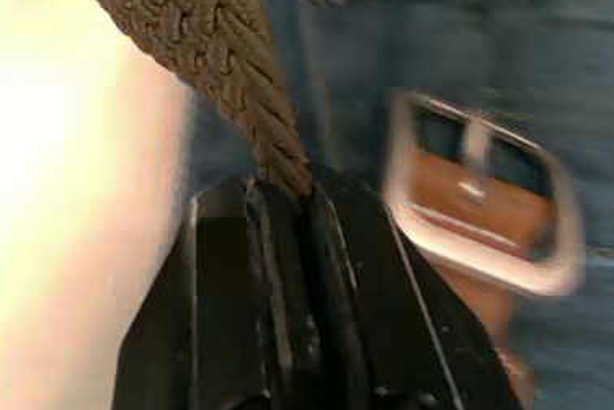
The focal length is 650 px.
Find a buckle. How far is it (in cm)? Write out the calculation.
Location: (544, 278)
Edges: (389, 165), (582, 231)
Apparent size = sqrt((582 - 389)^2 + (231 - 165)^2) = 204 px
True size: about 4.1 cm
Depth = focal length * true size / apparent size = 650 * 4.1 / 204 = 13.1 cm
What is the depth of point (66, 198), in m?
0.173
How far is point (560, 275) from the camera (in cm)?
12.1
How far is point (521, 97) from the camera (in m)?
0.153
